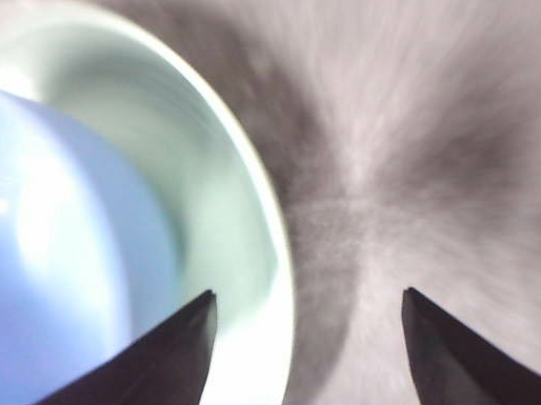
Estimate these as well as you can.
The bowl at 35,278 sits 12 centimetres from the gripper's fingertips.
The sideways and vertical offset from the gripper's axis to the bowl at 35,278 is 11 centimetres left and 3 centimetres down.
